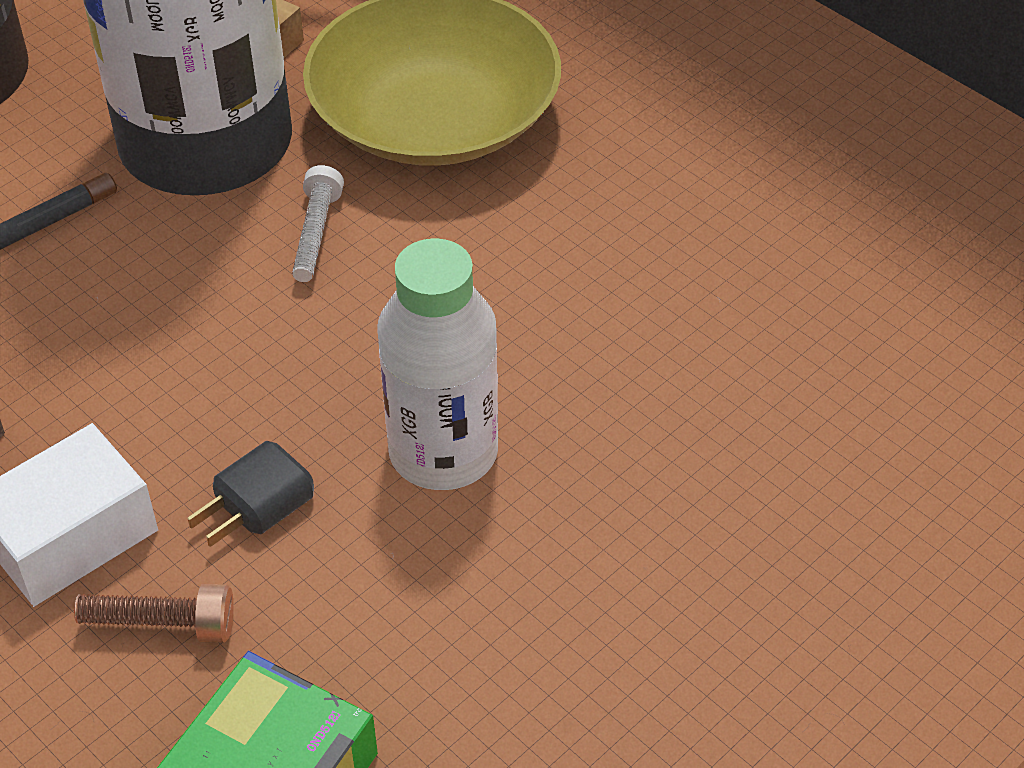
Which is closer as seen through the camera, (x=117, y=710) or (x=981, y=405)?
(x=117, y=710)

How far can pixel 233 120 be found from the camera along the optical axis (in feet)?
2.834

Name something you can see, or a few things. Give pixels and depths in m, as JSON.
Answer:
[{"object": "plug", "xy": [257, 491], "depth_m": 0.753}, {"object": "bolt", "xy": [164, 611], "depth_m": 0.717}]

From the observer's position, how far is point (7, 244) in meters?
0.865

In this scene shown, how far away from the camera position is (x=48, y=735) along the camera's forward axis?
0.699m

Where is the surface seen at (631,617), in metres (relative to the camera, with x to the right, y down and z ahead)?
(0.048, 0.094, 0.733)

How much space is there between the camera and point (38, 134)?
36.27 inches

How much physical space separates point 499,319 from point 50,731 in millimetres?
274

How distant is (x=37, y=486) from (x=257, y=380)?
0.119 m

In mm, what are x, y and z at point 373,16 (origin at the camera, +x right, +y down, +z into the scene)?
(-71, -190, 940)

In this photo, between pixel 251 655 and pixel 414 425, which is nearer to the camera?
pixel 251 655

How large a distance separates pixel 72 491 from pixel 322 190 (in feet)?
0.701

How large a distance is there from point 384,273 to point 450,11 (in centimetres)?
17.0

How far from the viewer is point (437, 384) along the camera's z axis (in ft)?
2.368

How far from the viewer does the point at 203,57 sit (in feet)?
2.722

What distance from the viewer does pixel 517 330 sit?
834mm

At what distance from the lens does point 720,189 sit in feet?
2.930
